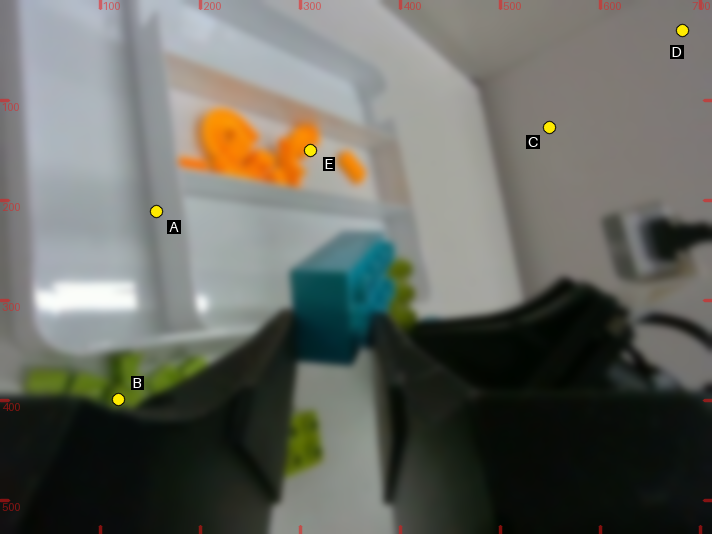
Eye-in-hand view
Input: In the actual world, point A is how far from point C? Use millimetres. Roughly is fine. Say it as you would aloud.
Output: Seven hundred sixteen millimetres.
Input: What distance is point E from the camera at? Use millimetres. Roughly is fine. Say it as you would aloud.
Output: Four hundred seven millimetres.
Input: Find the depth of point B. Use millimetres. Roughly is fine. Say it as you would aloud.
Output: Two hundred twenty-seven millimetres.
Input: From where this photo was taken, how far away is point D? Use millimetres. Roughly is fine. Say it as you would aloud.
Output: Six hundred forty-four millimetres.
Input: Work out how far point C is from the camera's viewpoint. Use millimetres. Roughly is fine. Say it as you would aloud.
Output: Seven hundred sixty-eight millimetres.
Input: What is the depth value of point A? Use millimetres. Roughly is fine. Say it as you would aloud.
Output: Two hundred seventy-one millimetres.
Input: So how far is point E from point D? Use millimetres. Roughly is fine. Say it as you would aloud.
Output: Six hundred thirty millimetres.
